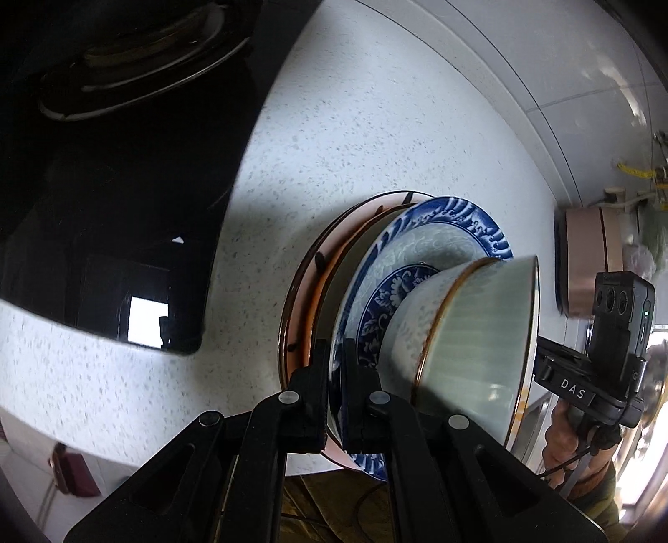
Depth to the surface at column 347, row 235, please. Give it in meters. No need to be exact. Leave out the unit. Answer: 0.12
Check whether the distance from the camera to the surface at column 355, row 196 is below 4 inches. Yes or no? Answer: no
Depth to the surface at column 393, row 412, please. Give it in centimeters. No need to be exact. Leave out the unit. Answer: 7
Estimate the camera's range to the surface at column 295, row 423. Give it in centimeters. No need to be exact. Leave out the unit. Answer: 7
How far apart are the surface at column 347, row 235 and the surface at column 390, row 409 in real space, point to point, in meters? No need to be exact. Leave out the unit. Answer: 0.08
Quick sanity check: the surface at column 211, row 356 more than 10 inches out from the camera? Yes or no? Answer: no
